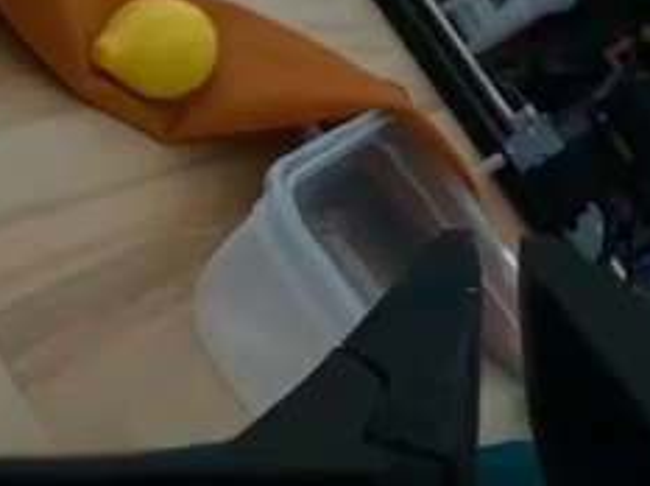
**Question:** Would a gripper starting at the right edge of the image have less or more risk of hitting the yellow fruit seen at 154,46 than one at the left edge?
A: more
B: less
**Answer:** B

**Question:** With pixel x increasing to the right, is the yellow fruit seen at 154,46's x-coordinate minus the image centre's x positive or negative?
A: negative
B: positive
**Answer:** A

